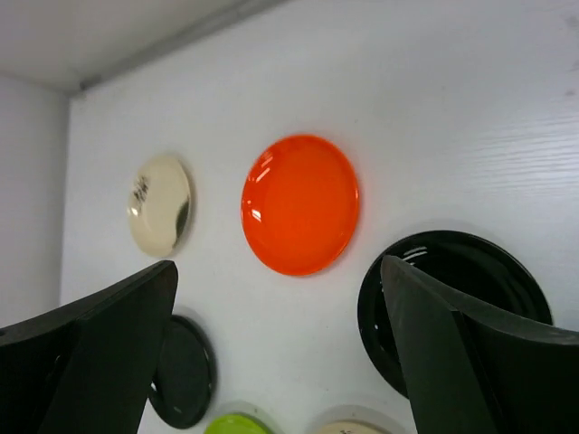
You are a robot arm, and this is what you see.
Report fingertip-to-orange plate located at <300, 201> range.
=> Approximately 24.4 cm.
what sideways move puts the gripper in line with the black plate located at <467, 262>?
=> 14.6 cm to the right.
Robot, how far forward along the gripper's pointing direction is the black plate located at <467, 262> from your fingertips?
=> Approximately 7.5 cm.
